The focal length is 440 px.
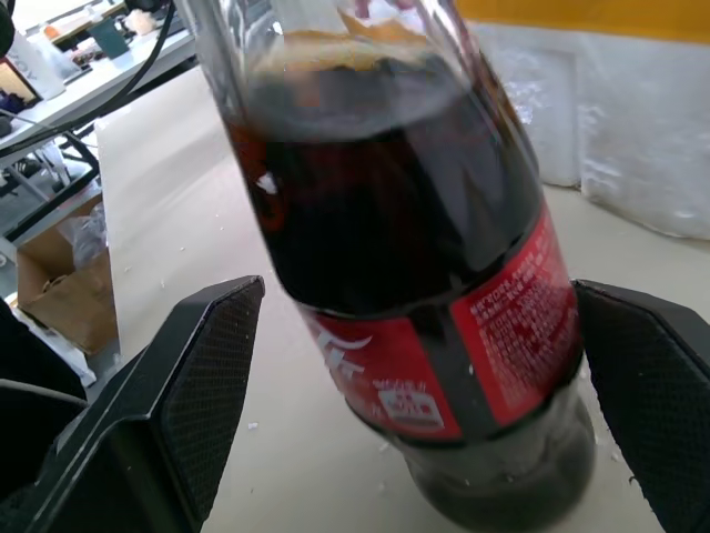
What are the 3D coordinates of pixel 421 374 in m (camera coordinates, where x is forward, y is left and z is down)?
(0.077, -0.012, 0.019)

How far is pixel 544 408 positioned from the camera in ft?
0.277

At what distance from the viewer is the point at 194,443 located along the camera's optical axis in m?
0.064

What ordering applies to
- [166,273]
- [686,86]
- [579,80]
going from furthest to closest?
[166,273] > [579,80] > [686,86]

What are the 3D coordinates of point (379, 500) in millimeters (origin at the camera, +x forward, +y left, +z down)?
(138, -9, 75)

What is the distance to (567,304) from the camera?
0.083m

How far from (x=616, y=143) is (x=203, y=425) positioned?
0.178 m

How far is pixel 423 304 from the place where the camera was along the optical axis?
0.226ft

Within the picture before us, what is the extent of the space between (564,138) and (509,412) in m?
0.153

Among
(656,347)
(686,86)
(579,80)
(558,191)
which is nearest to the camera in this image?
(656,347)

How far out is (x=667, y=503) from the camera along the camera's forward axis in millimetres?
67

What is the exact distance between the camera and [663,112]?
146 millimetres

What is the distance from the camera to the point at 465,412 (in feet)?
0.263

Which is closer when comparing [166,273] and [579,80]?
[579,80]

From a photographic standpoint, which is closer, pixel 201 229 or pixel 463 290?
pixel 463 290

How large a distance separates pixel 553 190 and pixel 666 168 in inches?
2.20

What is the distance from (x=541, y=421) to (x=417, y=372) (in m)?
0.032

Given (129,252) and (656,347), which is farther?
(129,252)

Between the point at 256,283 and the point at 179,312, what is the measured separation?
0.025 metres

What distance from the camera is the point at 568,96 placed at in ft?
0.582

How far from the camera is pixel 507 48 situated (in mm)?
189

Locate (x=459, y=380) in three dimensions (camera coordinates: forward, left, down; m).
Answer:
(0.076, -0.019, 0.020)

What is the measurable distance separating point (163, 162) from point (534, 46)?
36.0 centimetres
